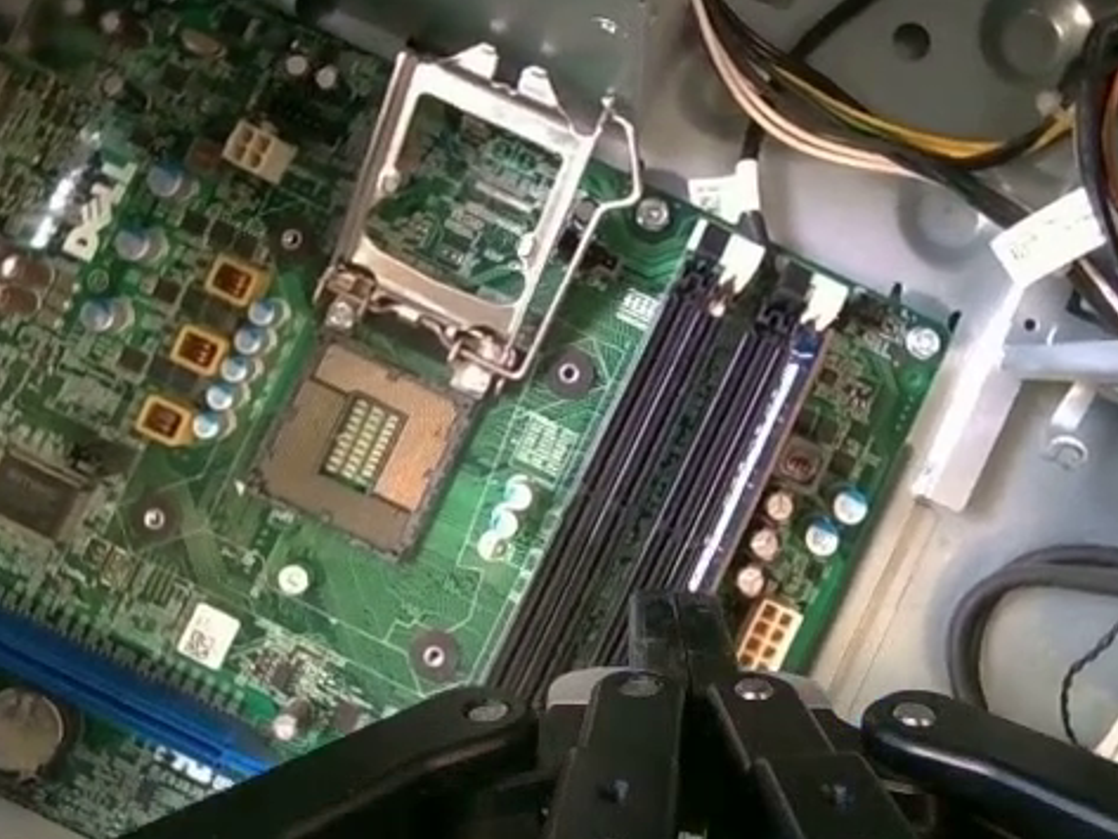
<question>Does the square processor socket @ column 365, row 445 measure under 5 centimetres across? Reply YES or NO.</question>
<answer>YES</answer>
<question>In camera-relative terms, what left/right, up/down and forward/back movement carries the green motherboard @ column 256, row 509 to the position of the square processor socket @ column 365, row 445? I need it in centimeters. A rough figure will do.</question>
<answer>right: 3, up: 2, back: 0</answer>
